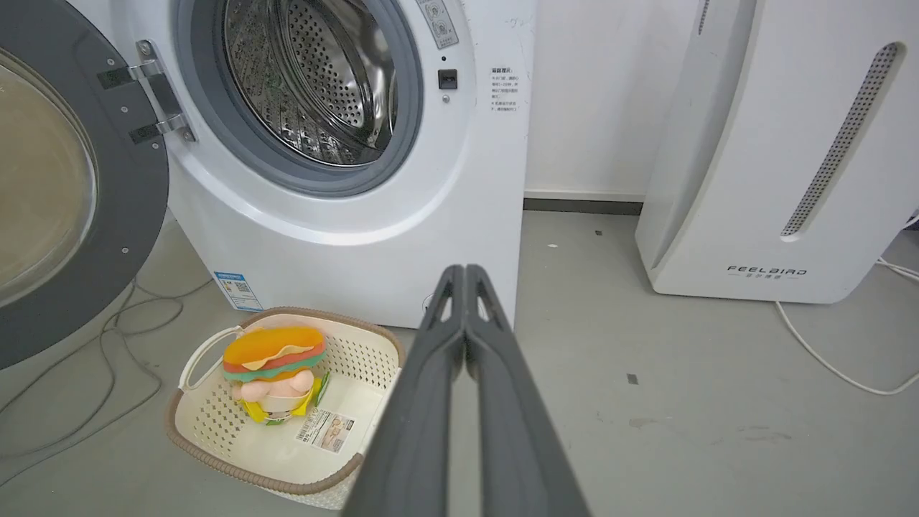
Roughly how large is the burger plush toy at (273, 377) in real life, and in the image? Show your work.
Actual span ≈ 14.9 cm
Endpoints: (273, 328), (273, 421)
Apparent span = 421 - 328 = 93 px
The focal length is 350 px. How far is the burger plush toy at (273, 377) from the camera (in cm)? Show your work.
Distance from the camera = focal length * actual span / apparent span = 350 * 14.9 / 93 = 56.1 cm
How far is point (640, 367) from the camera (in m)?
0.638
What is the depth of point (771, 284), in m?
0.681
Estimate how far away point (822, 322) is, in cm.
67.3
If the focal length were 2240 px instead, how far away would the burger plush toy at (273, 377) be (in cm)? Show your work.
Distance from the camera = focal length * actual span / apparent span = 2240 * 14.9 / 93 = 358.9 cm
